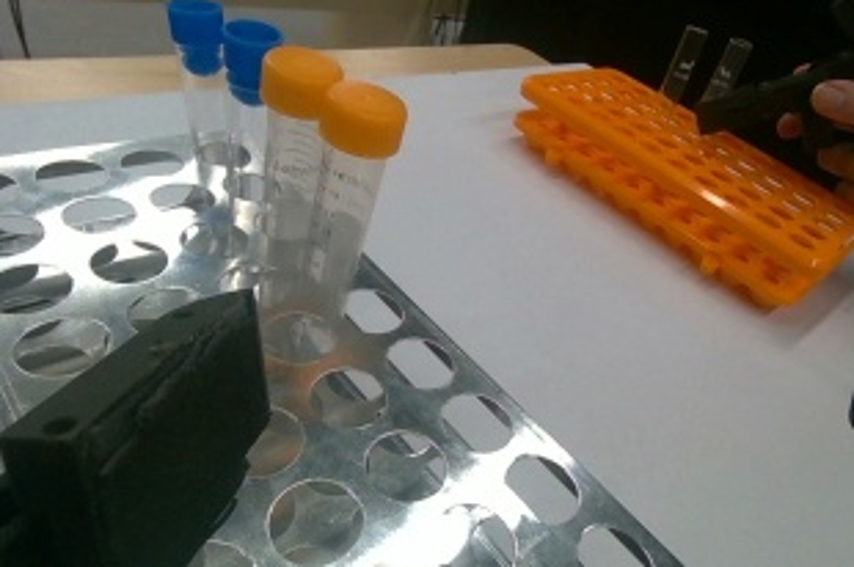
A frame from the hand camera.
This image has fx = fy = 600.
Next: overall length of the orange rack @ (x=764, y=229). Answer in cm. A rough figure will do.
About 24 cm

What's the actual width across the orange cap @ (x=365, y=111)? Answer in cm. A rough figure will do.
About 2 cm

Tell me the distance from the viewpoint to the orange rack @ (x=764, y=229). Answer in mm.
About 347 mm

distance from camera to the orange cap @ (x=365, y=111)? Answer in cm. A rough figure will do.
About 14 cm

